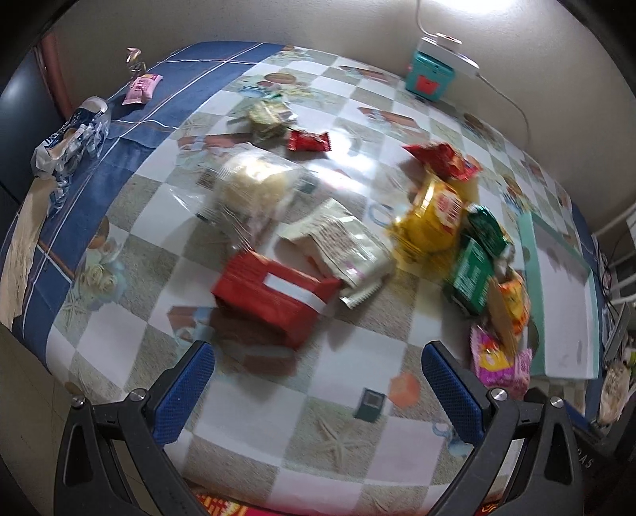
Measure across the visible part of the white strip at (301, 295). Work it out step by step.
True span: about 4.4 cm
Edges: (265, 277), (324, 307)
Span in pixels = sqrt((324 - 265)^2 + (307 - 277)^2) = 66 px
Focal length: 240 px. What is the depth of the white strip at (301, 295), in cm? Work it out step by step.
Distance = focal length * true span / span in pixels = 240 * 4.4 / 66 = 16.0 cm
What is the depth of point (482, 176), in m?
0.289
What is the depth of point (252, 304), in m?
0.151
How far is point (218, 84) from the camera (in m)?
0.273
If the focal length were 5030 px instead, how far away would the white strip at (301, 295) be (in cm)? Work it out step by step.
Distance = focal length * true span / span in pixels = 5030 * 4.4 / 66 = 335.3 cm
